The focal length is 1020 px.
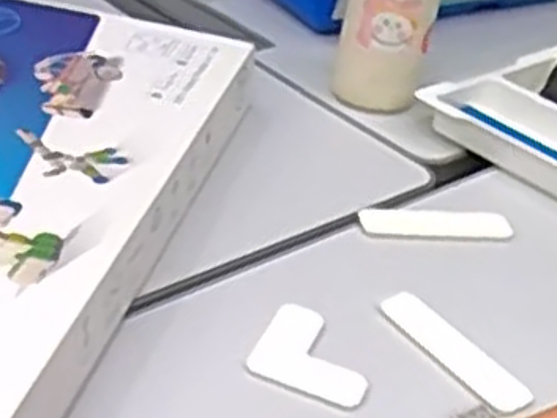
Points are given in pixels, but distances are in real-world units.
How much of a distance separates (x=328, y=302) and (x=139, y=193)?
0.453 ft

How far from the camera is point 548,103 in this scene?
0.87 m

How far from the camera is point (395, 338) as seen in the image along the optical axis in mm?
634

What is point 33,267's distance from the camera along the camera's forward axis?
54.7 cm

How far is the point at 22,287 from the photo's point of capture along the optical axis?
1.748ft

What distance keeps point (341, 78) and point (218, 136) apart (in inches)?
5.96

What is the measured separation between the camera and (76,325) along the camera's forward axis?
1.712 ft

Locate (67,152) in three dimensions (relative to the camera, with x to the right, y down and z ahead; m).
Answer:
(-0.138, -0.037, 0.652)

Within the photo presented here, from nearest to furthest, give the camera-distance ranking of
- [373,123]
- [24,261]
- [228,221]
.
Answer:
[24,261] → [228,221] → [373,123]

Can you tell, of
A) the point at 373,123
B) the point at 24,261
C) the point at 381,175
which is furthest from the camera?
the point at 373,123

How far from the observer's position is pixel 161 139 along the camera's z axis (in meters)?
0.68

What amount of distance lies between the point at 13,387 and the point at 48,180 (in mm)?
187

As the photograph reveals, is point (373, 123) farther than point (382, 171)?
Yes

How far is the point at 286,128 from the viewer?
2.706 ft

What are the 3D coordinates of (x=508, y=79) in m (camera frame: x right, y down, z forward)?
(0.196, -0.111, 0.914)

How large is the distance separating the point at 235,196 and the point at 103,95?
0.393ft

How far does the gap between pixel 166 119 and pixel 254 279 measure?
133 mm

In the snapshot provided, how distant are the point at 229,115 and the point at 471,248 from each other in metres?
0.21

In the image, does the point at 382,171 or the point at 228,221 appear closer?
the point at 228,221

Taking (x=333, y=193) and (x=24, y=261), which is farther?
(x=333, y=193)

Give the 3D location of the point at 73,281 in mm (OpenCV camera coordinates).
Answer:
(-111, 39, 541)

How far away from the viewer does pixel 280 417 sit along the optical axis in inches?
22.41

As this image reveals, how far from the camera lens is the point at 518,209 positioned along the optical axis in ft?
2.54
